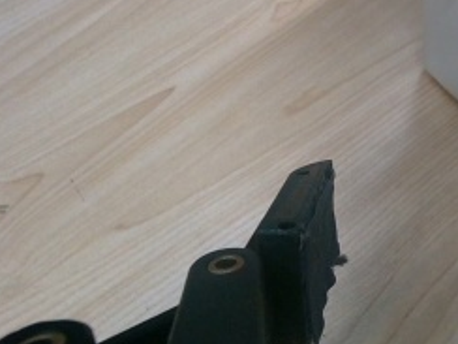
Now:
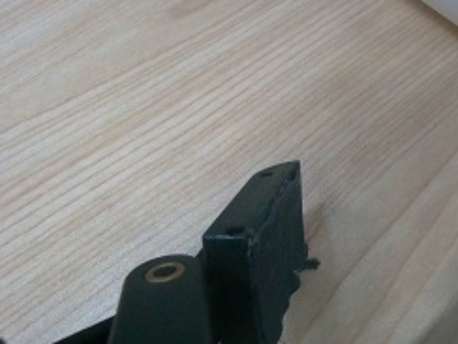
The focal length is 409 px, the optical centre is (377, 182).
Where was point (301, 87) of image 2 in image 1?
[379, 171]
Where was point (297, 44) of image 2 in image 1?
[375, 137]
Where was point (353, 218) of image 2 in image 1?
[416, 270]
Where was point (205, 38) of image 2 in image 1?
[311, 131]
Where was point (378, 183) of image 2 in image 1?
[433, 245]
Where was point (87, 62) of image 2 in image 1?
[232, 149]
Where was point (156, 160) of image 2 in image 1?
hidden
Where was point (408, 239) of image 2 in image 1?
[453, 286]
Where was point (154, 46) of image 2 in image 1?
[276, 137]
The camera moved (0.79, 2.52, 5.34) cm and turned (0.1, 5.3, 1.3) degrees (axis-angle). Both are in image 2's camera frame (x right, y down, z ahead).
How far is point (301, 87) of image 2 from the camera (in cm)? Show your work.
In image 1: (379, 171)
Lens distortion: small
Without the rotation = (379, 171) rotated by (-0.1, -5.3, -1.3) degrees = (341, 172)
Shift in y = 172 - 87 = 85 px
Pixels from centre = 172 - 182 = -10 px
Depth = (focal length × move down - pixels from centre × move ahead) / shift = (409 × 2.52 - (-10) × 5.34) / 85 = (1030.68 - (-53.4)) / 85 = 1084.08 / 85 = 12.8 cm
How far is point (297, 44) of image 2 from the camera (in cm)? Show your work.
In image 1: (375, 137)
Lens distortion: small
Without the rotation = (375, 137) rotated by (-0.1, -5.3, -1.3) degrees = (336, 138)
Shift in y = 138 - 44 = 94 px
Pixels from centre = 138 - 182 = -44 px
Depth = (focal length × move down - pixels from centre × move ahead) / shift = (409 × 2.52 - (-44) × 5.34) / 94 = (1030.68 - (-234.96)) / 94 = 1265.64 / 94 = 13.5 cm
